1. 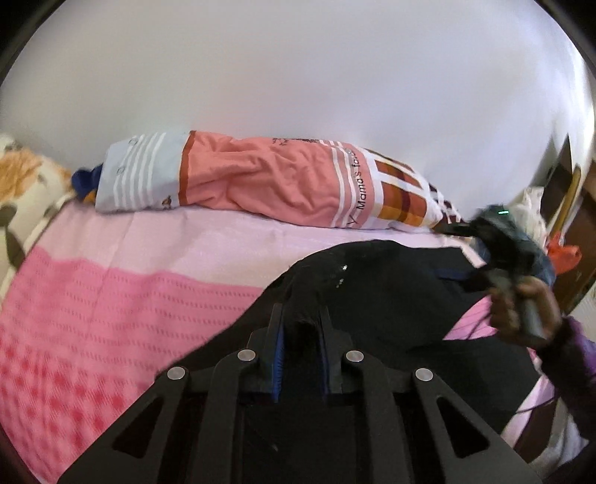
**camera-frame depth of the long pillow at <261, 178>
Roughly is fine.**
36 centimetres

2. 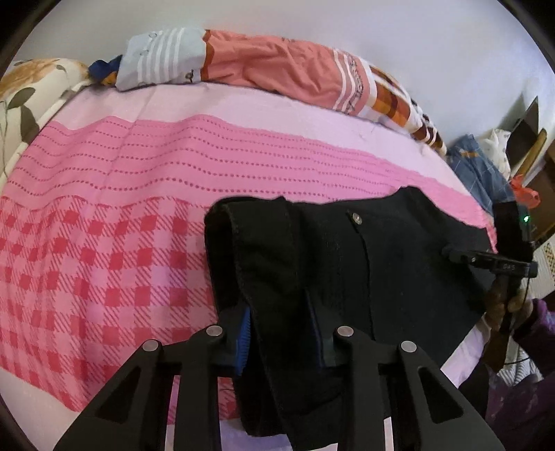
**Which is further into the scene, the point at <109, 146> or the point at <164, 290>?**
the point at <109, 146>

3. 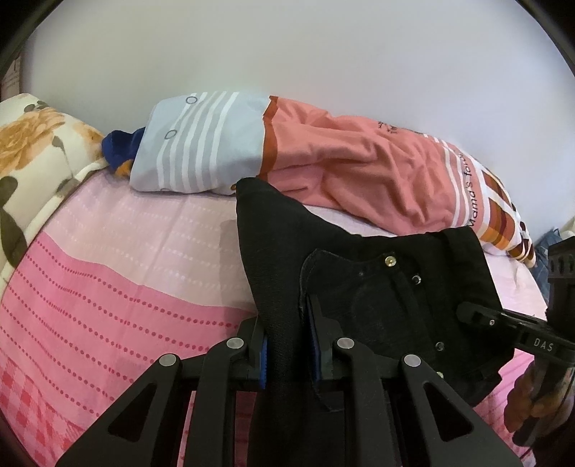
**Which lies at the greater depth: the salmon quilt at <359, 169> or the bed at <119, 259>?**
the salmon quilt

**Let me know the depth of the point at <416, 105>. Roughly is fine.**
29 centimetres

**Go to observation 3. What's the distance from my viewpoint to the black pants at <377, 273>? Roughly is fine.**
18 centimetres

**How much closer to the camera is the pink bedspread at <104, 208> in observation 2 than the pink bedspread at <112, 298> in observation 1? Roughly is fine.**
6 centimetres

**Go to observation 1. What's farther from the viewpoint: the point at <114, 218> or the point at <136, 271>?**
the point at <114, 218>

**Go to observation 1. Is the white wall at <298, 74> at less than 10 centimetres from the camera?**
nope

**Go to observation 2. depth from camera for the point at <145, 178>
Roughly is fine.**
16 centimetres

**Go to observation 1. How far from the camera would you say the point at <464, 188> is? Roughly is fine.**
70 centimetres

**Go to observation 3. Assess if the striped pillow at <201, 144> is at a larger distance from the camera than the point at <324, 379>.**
yep

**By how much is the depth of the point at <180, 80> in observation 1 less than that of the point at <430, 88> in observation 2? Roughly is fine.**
20 centimetres

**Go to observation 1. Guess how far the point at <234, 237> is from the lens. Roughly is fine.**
33 centimetres

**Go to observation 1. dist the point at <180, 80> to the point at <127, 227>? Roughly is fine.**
30 centimetres

